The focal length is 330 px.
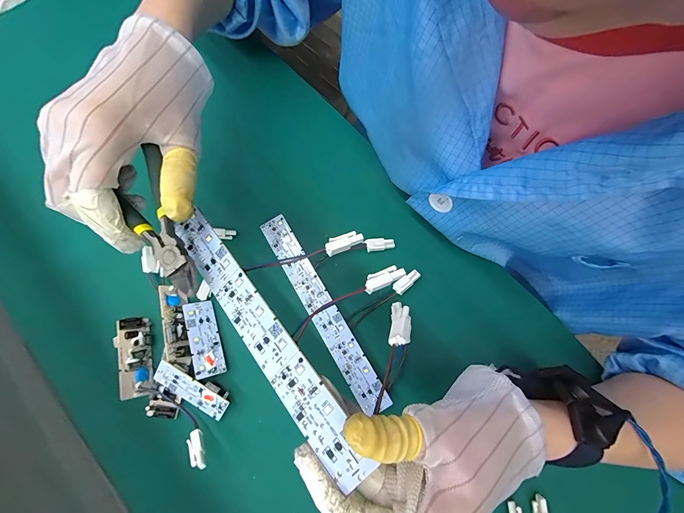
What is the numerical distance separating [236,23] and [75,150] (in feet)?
0.77

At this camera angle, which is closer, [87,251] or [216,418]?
[216,418]

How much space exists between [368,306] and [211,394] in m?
0.15

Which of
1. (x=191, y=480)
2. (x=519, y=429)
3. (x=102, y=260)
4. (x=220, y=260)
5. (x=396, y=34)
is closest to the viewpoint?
(x=519, y=429)

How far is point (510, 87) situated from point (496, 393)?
18.0 cm

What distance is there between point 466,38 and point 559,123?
7.4 cm

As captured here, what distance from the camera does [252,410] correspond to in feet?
0.90

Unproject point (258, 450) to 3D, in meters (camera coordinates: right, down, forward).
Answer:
(-0.067, 0.156, 0.268)

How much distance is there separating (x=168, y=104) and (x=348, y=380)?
0.24m

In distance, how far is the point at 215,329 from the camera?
11.48 inches

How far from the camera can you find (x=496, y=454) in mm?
163

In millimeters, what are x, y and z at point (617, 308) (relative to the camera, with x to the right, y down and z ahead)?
(210, 40, 253)

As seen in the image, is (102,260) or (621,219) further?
(102,260)

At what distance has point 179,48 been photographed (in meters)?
0.21

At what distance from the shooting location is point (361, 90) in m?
0.31

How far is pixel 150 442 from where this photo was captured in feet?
0.89

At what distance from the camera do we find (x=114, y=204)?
18.9 cm

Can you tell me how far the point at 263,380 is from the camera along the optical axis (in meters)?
0.28

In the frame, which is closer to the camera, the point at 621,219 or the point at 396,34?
the point at 621,219

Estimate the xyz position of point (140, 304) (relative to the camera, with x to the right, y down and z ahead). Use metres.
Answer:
(-0.186, 0.044, 0.307)

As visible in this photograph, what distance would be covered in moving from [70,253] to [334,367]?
0.28 meters

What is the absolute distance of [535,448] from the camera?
0.18 m

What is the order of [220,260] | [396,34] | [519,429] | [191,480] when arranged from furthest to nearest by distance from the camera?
[191,480] > [396,34] > [220,260] > [519,429]
